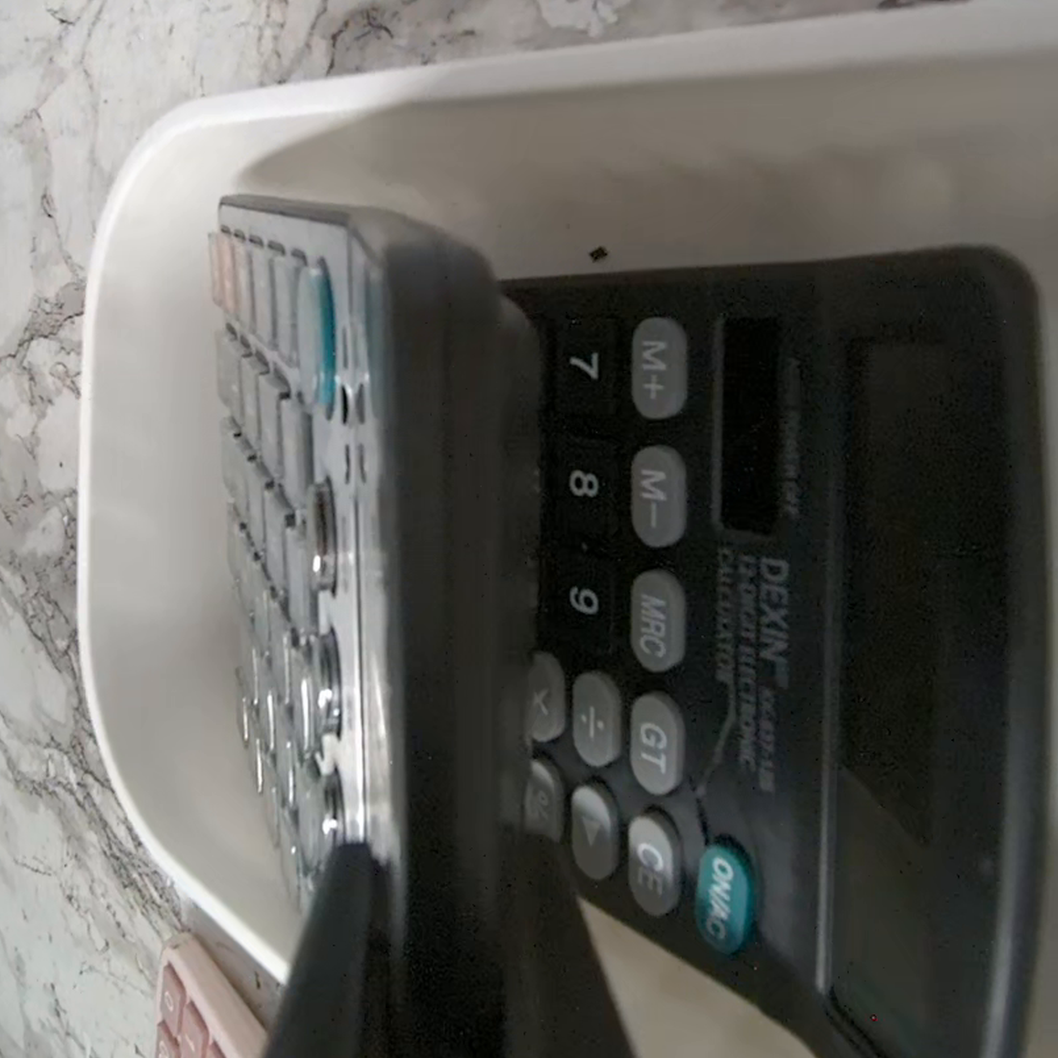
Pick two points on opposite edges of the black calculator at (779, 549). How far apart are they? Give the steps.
Physical size ≈ 11.2 cm
Edges: (770, 267), (795, 1033)
Size in pixels = sqrt((795 - 770)^2 + (1033 - 267)^2) = 766 px
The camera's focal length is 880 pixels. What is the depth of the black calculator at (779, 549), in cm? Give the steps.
Depth = focal length * physical size / size in pixels = 880 * 11.2 / 766 = 12.9 cm
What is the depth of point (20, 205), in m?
0.371
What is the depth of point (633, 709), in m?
0.160
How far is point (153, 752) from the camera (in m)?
0.208
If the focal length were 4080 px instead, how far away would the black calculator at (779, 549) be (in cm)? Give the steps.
Depth = focal length * physical size / size in pixels = 4080 * 11.2 / 766 = 59.7 cm
